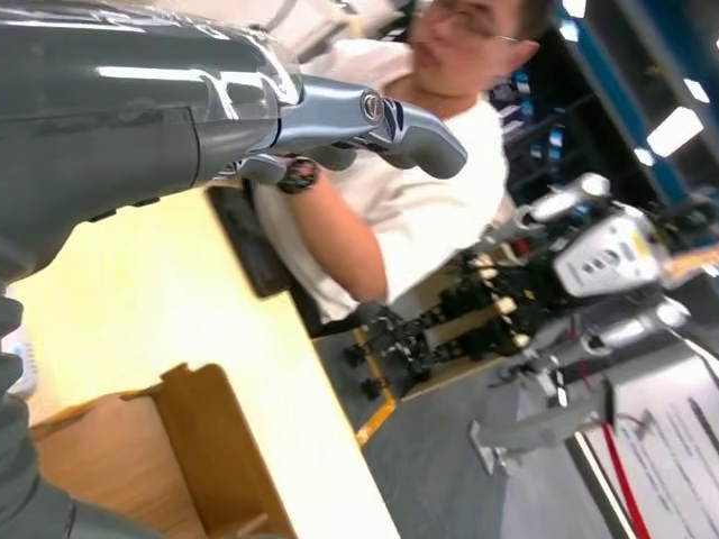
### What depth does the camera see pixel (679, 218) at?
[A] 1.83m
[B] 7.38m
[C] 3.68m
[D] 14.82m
[A]

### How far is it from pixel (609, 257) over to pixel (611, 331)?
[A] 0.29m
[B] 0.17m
[A]

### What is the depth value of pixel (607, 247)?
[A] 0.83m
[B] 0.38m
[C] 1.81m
[C]

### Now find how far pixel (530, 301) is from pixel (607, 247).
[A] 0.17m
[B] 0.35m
[B]

